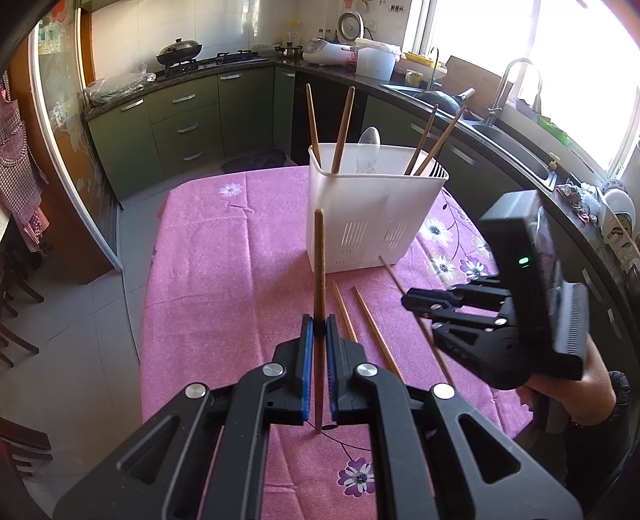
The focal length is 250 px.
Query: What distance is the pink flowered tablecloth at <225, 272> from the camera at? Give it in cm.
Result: around 32cm
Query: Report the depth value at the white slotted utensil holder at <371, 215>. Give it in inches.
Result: around 10in
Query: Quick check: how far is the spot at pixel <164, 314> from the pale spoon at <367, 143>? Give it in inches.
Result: around 13in
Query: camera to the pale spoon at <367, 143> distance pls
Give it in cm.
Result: around 25cm
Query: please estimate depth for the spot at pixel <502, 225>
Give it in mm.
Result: around 97mm
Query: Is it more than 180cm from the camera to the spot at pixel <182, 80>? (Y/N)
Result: N
